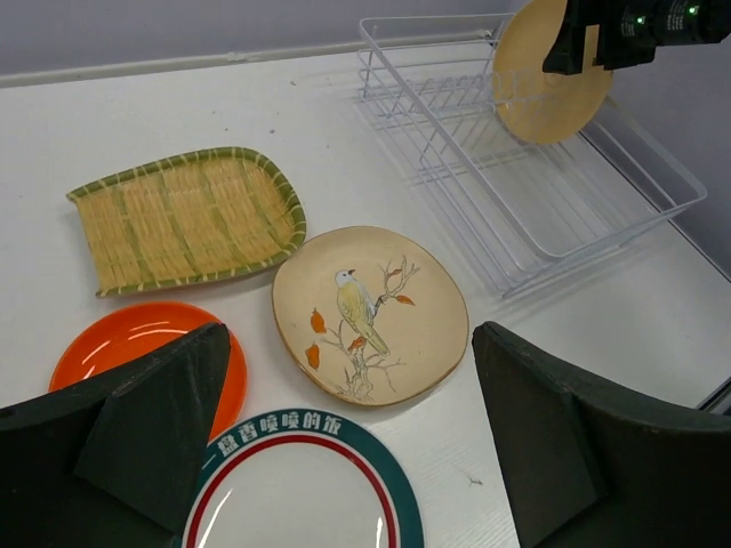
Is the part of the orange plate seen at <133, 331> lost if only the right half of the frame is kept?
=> Yes
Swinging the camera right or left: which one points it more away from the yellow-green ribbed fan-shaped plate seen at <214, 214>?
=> Right
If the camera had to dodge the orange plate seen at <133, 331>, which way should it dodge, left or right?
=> Right
